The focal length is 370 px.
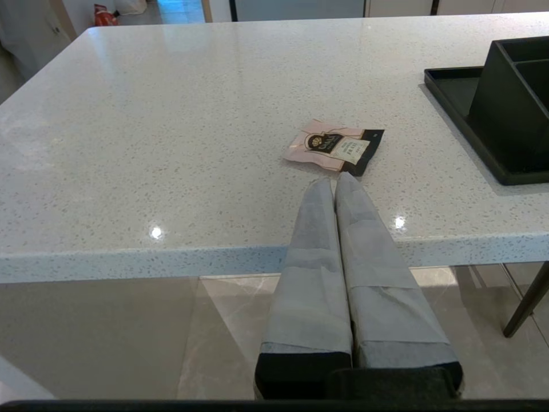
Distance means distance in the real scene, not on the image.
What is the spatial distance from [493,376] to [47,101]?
1.27 metres

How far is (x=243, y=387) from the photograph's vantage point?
3.590ft

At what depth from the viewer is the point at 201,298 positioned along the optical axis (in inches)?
51.60

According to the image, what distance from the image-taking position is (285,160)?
1.306 feet

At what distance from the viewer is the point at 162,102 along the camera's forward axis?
1.660ft

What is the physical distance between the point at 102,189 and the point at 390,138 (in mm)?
311

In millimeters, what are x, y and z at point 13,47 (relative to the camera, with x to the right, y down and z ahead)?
(-775, -471, 1160)

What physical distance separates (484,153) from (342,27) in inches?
17.40

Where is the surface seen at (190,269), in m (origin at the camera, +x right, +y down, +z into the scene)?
(-0.073, 0.056, 0.330)

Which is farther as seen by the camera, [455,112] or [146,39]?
[146,39]

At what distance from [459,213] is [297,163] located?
0.17 m

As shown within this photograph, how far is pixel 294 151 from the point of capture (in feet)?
1.31

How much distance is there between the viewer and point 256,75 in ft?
1.83

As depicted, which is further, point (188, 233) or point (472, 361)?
point (472, 361)

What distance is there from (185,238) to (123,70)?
385mm

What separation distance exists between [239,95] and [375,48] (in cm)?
26.5

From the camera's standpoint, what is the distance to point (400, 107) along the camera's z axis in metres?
0.47

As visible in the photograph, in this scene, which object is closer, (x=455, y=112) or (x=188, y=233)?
(x=188, y=233)

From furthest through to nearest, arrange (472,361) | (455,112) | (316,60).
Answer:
(472,361) > (316,60) > (455,112)

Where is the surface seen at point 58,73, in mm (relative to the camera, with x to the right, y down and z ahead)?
(-327, -201, 587)

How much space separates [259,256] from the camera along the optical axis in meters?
0.32

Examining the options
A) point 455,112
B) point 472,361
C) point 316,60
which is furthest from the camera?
point 472,361

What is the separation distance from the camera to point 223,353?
3.840 feet
